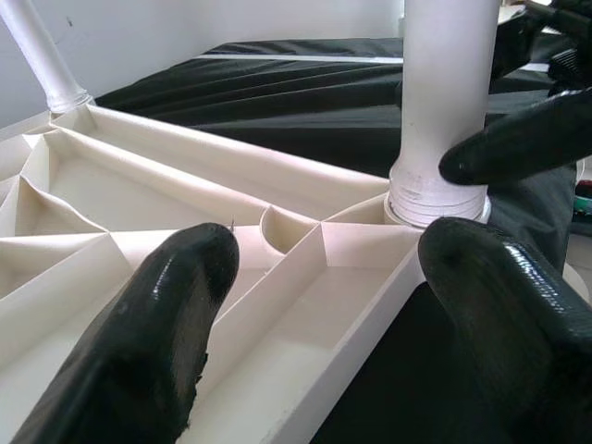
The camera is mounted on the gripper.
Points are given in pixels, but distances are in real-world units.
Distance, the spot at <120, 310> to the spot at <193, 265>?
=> 0.017 m
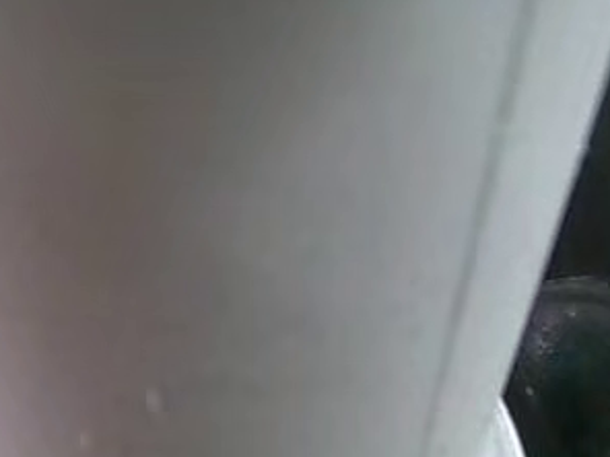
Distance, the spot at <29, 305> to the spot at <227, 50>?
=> 0.019 m
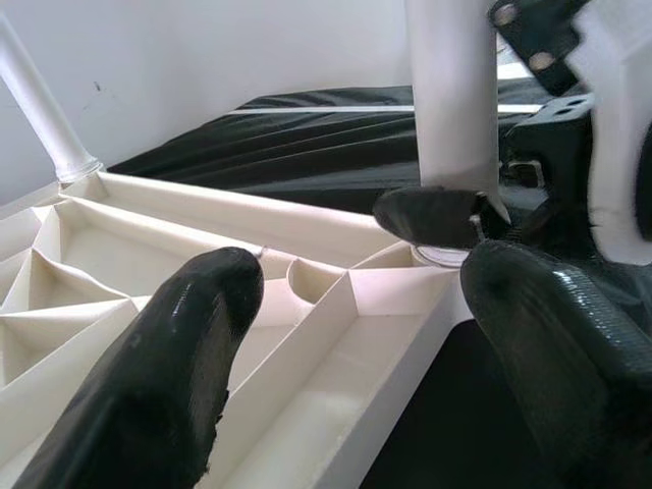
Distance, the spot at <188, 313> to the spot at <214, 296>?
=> 0.008 m
